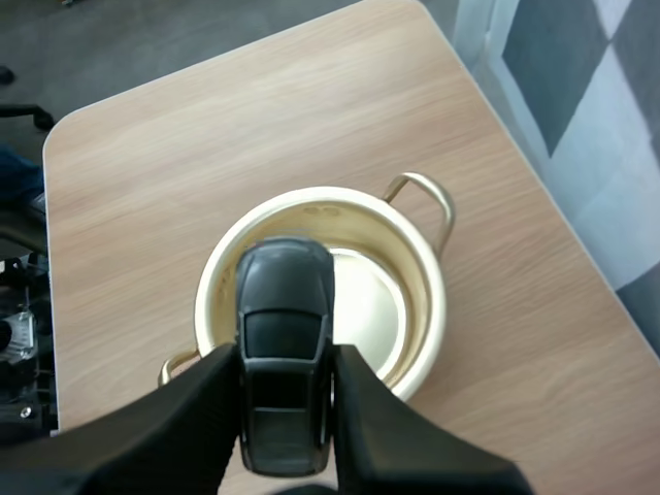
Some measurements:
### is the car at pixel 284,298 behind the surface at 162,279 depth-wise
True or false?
False

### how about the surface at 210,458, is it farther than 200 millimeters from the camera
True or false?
False

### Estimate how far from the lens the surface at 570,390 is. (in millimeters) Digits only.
304

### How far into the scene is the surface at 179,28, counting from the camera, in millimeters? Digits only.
1615

